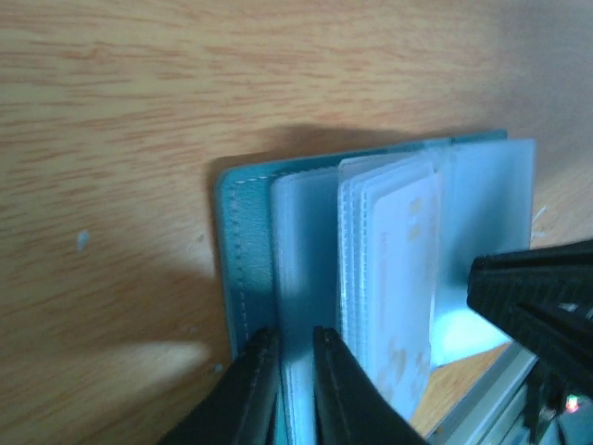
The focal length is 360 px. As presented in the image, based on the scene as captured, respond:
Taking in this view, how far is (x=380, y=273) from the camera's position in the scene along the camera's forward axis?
0.317 ft

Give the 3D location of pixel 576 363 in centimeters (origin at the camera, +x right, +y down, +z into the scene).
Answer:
(9.6, 4.9, 12.2)

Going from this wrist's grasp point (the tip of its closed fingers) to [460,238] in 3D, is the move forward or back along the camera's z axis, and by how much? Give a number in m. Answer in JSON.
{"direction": "forward", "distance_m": 0.047}

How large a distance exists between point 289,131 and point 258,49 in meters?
0.02

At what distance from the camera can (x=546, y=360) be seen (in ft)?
0.42

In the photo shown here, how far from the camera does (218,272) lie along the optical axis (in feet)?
0.29

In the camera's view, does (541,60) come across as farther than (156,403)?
Yes

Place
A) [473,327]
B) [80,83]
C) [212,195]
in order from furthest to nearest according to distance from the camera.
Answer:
1. [473,327]
2. [212,195]
3. [80,83]

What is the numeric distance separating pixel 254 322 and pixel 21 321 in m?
0.05

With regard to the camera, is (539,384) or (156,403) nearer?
(156,403)

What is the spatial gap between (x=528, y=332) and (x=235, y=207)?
0.381ft

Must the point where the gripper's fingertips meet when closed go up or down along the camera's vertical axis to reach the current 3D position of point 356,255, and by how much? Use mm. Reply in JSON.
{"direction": "up", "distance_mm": 25}

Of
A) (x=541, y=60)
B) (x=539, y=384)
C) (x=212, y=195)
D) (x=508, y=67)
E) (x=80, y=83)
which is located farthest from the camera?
(x=539, y=384)

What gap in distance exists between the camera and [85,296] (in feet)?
0.23

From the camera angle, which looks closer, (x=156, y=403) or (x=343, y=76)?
(x=156, y=403)

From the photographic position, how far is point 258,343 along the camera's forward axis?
0.08 metres

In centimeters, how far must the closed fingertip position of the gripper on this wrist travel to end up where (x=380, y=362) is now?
2.8

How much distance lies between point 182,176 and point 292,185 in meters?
0.03

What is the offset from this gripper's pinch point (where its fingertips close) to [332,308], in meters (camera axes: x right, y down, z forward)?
(0.010, -0.010, 0.004)

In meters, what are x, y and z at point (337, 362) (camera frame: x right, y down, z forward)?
(0.009, 0.029, 0.073)

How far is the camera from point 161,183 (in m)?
0.07

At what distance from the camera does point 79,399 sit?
0.234ft

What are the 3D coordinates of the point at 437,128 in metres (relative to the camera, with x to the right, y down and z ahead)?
(0.056, -0.035, 0.140)

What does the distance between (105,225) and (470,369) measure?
21.1cm

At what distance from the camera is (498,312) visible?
134 mm

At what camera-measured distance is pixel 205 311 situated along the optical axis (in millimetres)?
87

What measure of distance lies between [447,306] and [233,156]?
4.24 inches
